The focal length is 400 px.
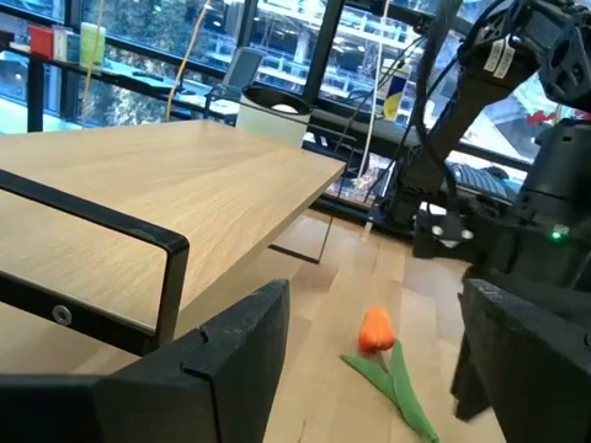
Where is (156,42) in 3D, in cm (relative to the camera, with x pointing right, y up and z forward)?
(-108.9, 142.0, 325.8)

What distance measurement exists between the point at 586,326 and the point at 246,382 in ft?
0.60

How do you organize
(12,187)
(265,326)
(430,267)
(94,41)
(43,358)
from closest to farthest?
1. (265,326)
2. (12,187)
3. (43,358)
4. (430,267)
5. (94,41)

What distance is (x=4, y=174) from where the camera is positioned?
14.0cm

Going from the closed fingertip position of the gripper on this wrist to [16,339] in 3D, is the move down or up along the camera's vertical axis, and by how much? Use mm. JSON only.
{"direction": "down", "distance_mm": 66}

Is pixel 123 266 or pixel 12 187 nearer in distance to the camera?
pixel 12 187

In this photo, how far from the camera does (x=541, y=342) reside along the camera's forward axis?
2.60 inches

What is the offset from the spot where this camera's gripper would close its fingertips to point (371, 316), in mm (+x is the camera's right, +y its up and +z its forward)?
(62, -83, 315)

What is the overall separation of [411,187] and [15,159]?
60.5 cm

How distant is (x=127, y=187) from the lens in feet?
0.81

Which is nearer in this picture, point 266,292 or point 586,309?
point 266,292

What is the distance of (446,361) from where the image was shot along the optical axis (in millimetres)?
410

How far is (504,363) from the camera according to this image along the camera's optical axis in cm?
7.9

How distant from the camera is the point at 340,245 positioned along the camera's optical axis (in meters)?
0.64

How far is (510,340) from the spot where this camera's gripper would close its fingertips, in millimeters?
40

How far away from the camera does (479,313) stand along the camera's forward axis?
0.294 ft

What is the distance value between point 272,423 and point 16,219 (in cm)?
20.5

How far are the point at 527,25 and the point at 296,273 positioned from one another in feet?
1.23

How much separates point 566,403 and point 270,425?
257 millimetres

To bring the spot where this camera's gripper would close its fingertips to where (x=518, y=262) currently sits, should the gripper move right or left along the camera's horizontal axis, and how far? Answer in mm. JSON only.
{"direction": "right", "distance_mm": 127}

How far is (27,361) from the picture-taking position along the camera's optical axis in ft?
0.95

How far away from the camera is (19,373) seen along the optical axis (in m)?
0.28

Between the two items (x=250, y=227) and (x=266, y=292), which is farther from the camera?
(x=250, y=227)

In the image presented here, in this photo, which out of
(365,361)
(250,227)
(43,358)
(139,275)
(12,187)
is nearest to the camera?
(12,187)

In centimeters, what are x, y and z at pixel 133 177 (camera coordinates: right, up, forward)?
(-10.4, 2.8, 26.7)

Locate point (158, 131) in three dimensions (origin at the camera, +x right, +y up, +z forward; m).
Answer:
(-0.135, 0.090, 0.410)

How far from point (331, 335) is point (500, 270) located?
0.20 meters
